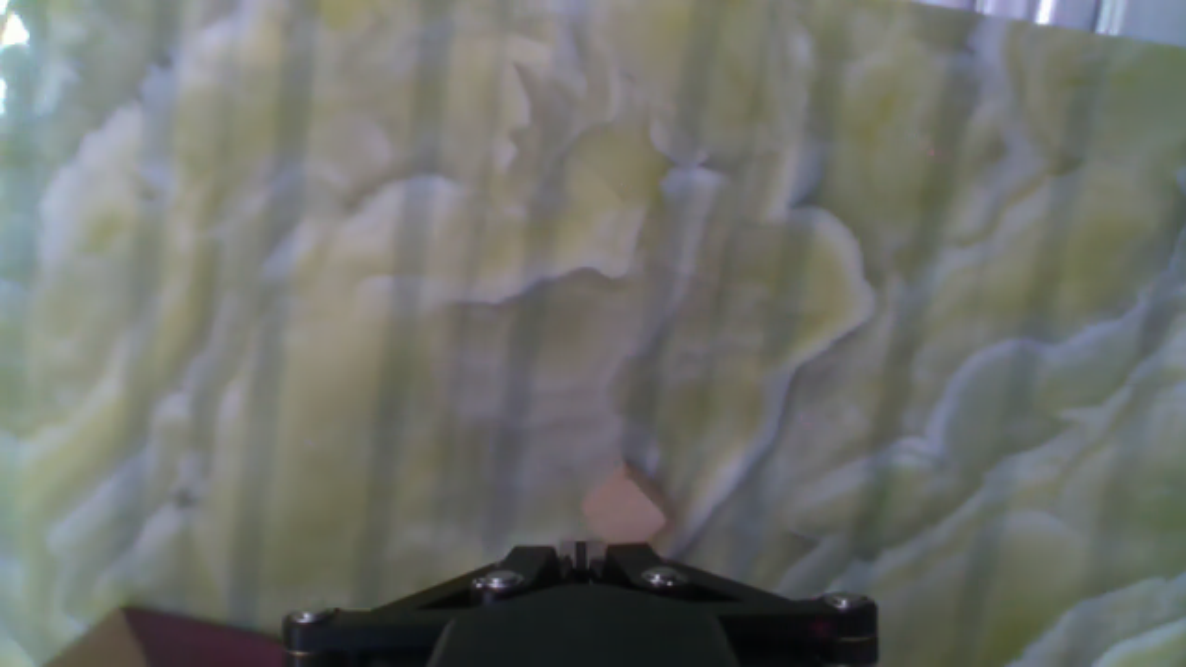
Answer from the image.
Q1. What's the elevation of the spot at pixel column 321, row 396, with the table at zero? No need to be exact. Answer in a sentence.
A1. Measured up from the table, the spot at pixel column 321, row 396 is at 0.00 m.

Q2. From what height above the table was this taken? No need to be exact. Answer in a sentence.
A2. The camera is 0.26 m above the table.

